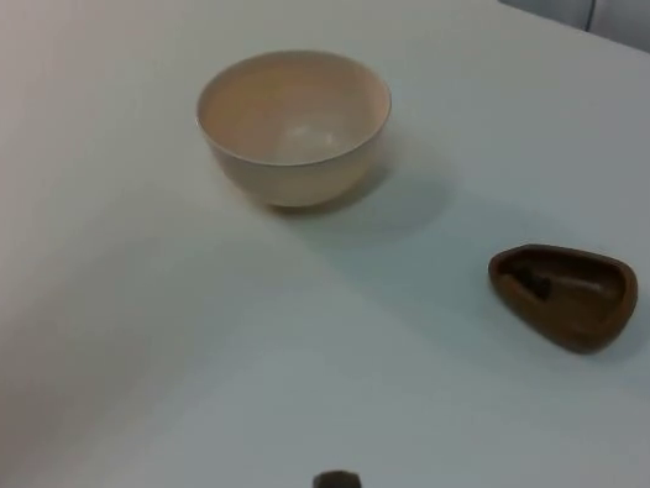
Quick check: width of the bowl? 13.4 centimetres.
Is the bowl nearer the camera than the cup, or is it the reverse? The cup.
What's the camera's distance to the table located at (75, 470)? 43.9 centimetres.
Measure longest side of the cup. 9.5 centimetres.
